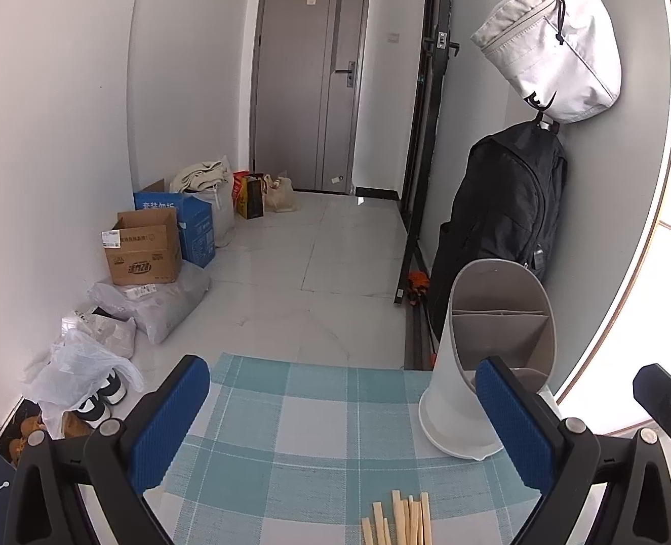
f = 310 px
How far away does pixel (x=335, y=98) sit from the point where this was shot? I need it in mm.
2147 mm.

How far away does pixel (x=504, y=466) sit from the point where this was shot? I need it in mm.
248 mm.

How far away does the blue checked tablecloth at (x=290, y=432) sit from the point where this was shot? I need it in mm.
288 mm.

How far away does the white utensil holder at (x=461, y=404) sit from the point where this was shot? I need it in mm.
233 mm.

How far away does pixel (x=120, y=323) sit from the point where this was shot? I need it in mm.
872 mm.

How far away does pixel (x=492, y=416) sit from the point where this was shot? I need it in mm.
86 mm.

